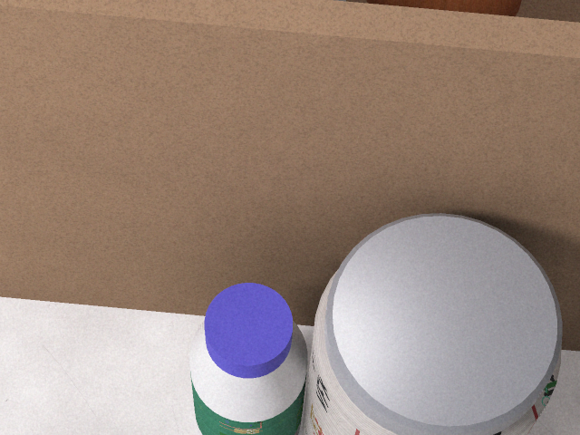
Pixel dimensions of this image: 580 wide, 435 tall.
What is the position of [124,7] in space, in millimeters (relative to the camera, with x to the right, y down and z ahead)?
(-46, -58, 386)

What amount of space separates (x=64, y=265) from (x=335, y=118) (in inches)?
6.58

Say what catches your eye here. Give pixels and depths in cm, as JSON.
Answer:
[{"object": "jar", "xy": [434, 334], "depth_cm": 44.4}]

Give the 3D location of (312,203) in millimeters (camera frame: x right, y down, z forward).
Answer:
(8, -5, 479)

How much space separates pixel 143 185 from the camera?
47.8 centimetres

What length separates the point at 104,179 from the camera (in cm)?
47.7

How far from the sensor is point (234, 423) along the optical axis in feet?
1.65

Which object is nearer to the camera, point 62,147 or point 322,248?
point 62,147

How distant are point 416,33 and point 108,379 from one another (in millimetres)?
245

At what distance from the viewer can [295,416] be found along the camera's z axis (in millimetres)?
524

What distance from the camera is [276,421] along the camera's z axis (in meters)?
0.51

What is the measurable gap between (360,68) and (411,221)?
80 millimetres

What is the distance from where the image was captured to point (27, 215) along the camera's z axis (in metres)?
0.51

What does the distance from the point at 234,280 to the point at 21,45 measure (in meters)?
0.17

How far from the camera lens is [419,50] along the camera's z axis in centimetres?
38.7

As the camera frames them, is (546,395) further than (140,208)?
No

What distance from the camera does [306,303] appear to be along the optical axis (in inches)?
22.05

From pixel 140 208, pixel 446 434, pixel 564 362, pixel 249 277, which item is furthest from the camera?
pixel 564 362
